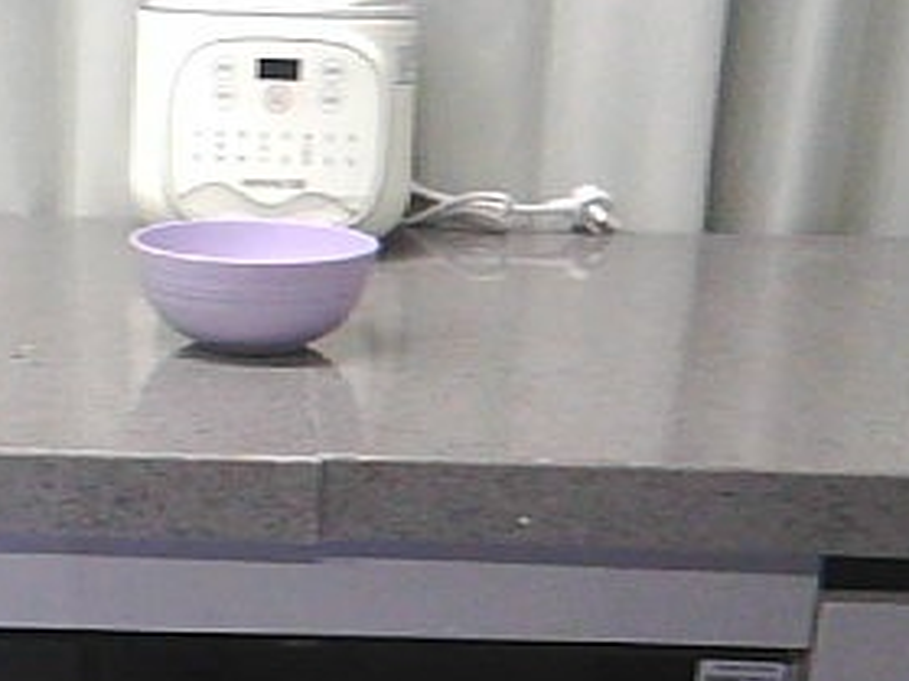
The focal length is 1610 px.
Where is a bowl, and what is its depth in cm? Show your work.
Position in the image: (259, 288)
Edge pixels: (144, 286), (363, 286)
Apparent size = 363 − 144 = 219 px
True size ≈ 11.5 cm
Distance = focal length × true size / apparent size = 1610 × 11.5 / 219 = 84.5 cm
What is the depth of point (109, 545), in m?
0.723
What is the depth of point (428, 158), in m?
1.300
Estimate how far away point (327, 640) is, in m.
0.744
